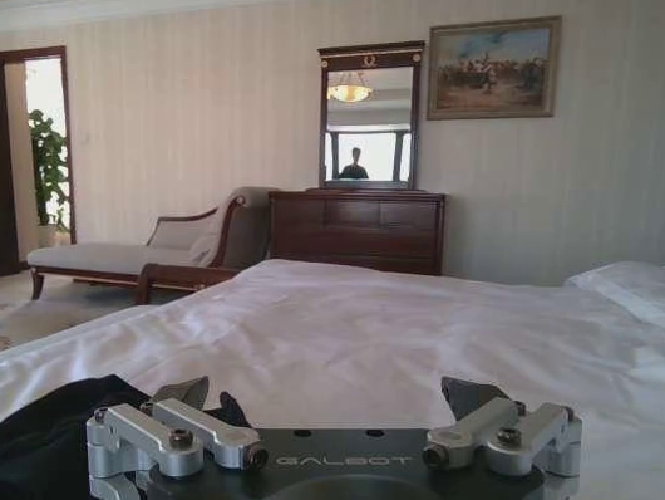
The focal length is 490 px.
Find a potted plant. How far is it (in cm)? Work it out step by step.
Position in the image: (48, 141)
Opposite edges: (46, 117), (55, 234)
Size in pixels = sqrt((55 - 46)^2 + (234 - 117)^2) = 117 px
Physical size ≈ 117.5 cm
Distance from the camera = focal length * physical size / size in pixels = 490 * 117.5 / 117 = 492.1 cm
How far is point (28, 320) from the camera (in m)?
3.246
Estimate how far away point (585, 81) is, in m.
3.096
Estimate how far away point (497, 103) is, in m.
3.267
